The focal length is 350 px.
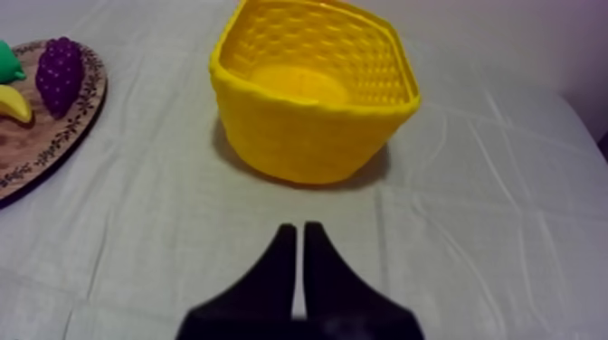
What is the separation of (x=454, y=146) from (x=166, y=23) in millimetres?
459

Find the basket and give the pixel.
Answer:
[313, 89]

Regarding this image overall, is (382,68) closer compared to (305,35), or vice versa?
(382,68)

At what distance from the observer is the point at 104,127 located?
32.2 centimetres

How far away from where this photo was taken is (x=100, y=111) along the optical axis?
1.100 feet

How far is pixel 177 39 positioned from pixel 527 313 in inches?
21.86

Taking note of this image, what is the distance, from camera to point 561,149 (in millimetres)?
504

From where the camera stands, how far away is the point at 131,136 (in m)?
0.323

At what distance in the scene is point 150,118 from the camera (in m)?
0.345

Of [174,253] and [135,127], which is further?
[135,127]

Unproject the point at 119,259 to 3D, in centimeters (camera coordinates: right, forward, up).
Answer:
(-15.4, 24.2, -7.0)

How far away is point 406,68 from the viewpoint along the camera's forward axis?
330mm

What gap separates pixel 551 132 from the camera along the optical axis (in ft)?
1.749

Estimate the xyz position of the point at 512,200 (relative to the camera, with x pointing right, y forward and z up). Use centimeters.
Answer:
(24.7, 38.8, -3.6)

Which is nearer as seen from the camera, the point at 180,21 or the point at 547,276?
the point at 547,276

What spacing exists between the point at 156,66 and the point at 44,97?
152 millimetres

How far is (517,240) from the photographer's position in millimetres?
347

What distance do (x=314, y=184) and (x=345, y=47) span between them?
0.194 m
